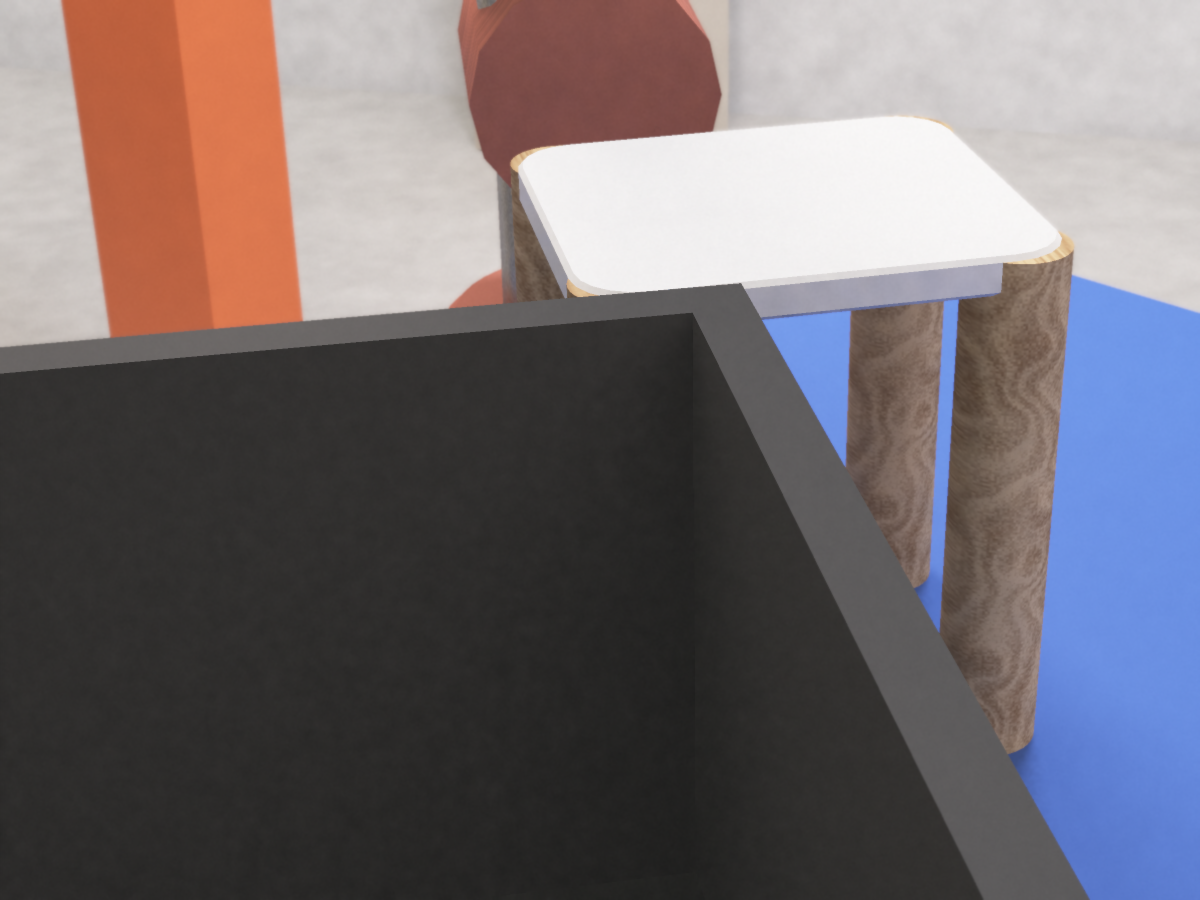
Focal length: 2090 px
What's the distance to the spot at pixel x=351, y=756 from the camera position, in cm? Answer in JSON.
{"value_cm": 37.8}
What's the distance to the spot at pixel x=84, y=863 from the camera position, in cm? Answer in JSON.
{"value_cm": 37.9}
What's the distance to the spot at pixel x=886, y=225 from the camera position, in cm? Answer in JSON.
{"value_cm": 40.3}
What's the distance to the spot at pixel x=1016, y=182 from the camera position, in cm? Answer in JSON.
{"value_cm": 292.5}
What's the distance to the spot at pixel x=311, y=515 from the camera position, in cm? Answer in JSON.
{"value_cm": 35.4}
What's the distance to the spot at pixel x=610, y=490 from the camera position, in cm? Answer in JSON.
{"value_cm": 36.1}
